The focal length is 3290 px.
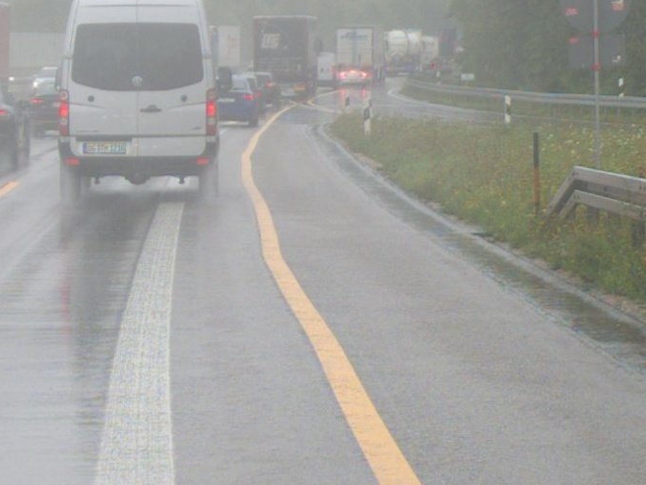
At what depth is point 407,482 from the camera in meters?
12.4

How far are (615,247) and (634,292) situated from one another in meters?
1.06

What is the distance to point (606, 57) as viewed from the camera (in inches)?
1376

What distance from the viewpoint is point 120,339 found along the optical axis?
39304 mm

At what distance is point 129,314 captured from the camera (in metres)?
39.3

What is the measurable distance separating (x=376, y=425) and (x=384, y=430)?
25 centimetres

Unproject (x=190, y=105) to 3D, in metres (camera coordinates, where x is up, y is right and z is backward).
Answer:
(1.63, -1.58, -39.24)

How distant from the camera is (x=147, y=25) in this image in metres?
39.5

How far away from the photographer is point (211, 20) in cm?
3931

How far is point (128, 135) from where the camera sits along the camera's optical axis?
39197 mm

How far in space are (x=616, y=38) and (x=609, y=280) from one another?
10.3 m

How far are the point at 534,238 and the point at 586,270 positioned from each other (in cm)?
476

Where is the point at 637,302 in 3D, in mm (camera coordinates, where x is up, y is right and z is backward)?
(-411, 2195, -23100)

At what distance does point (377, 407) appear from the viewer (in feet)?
50.4

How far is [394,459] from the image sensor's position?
13293mm

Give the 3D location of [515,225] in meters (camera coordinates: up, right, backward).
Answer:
(0.16, 1.86, -31.86)
